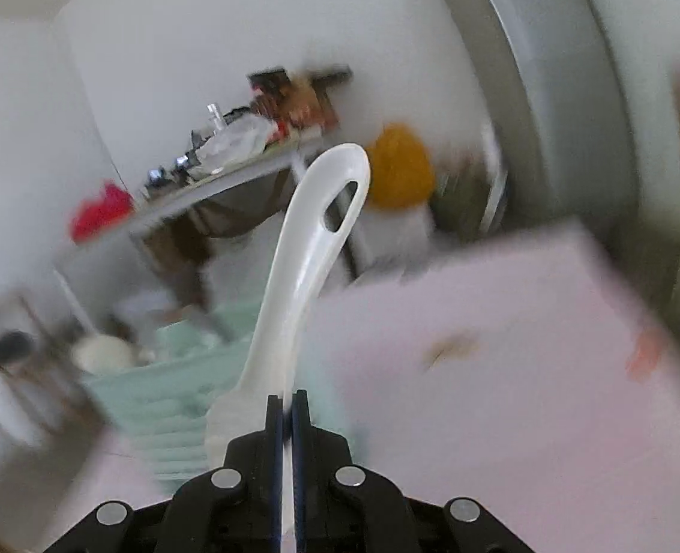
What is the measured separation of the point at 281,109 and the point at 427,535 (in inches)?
77.30

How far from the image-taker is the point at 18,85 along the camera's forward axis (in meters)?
1.495

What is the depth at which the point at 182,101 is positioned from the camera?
2.075 meters

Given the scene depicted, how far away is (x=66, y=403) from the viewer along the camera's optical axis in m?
1.189

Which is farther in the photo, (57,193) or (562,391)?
(57,193)

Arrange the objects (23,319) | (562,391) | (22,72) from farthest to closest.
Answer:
(22,72) → (23,319) → (562,391)

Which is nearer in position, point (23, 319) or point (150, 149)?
point (23, 319)

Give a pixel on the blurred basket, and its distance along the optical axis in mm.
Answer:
(174,388), 231 mm

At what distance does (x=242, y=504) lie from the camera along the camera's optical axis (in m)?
0.066

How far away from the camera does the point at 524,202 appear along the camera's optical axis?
6.149ft

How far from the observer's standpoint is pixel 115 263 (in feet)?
6.668

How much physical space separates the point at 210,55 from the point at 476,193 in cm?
178.4

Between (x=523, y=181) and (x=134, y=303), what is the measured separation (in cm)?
201.5

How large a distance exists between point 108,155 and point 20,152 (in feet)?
2.654

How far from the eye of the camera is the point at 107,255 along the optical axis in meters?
1.985

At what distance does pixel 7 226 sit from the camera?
1379 mm

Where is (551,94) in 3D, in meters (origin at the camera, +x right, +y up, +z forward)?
(0.995, 0.847, 1.346)

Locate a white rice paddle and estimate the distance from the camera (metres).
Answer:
(318, 256), 0.111 metres

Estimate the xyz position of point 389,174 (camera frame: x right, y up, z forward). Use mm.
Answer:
(240, 476, 1675)
